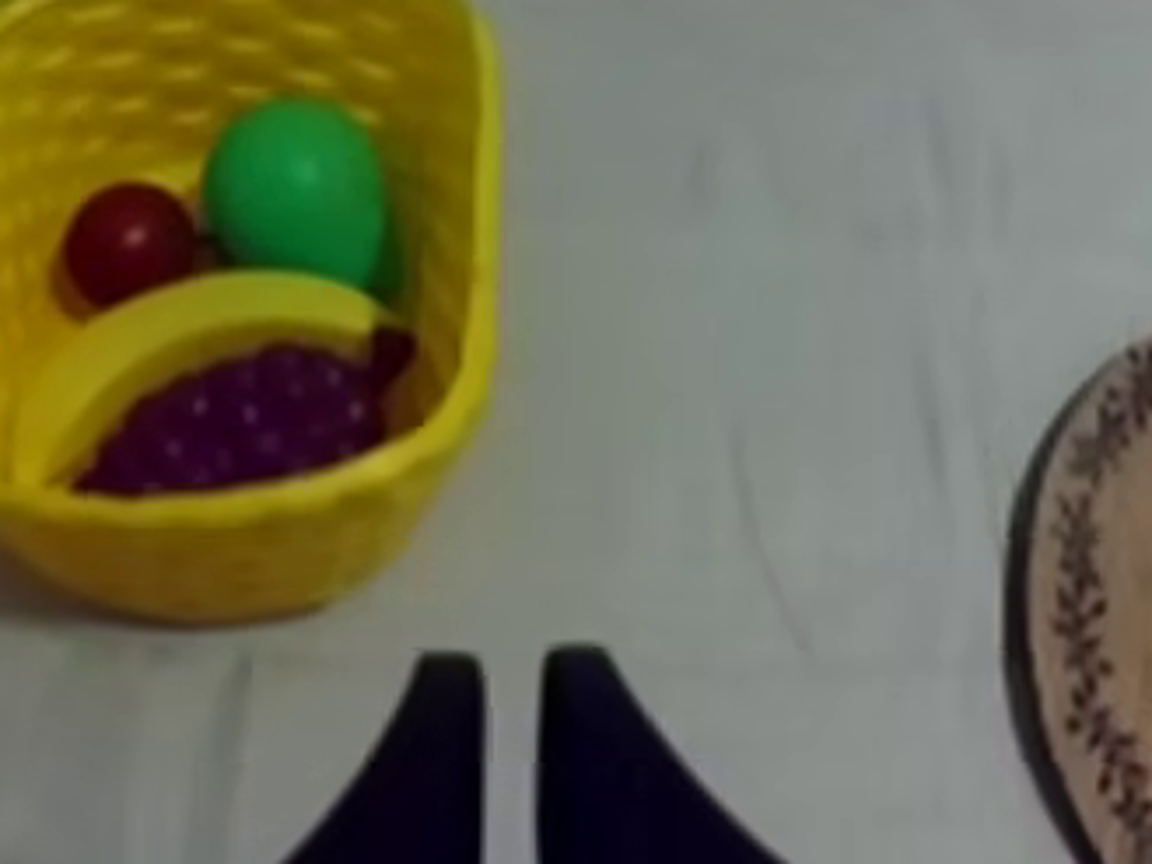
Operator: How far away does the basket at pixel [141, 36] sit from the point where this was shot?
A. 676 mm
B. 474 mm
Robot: B
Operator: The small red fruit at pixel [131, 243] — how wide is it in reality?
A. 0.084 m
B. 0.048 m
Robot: B
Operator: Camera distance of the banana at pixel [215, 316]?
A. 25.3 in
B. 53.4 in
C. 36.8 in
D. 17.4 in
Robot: D
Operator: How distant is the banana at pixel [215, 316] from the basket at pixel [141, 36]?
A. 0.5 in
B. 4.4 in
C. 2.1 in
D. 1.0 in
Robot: B
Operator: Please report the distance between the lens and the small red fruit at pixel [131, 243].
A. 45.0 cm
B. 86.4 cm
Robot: A
